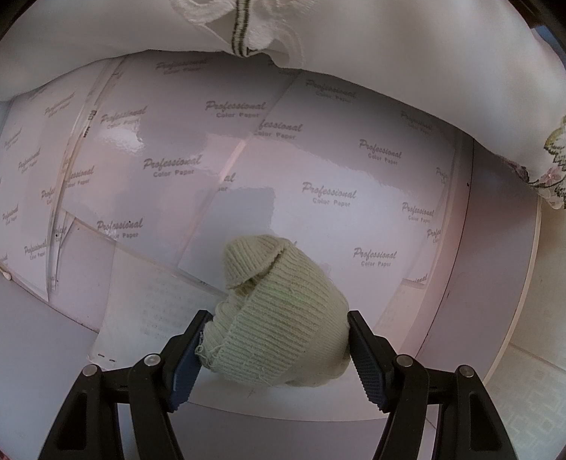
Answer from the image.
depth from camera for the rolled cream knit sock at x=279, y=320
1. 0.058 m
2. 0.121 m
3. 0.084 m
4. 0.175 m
3

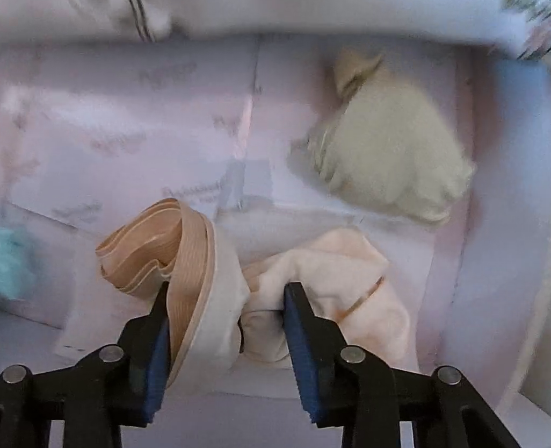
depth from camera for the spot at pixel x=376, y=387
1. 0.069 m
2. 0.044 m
1

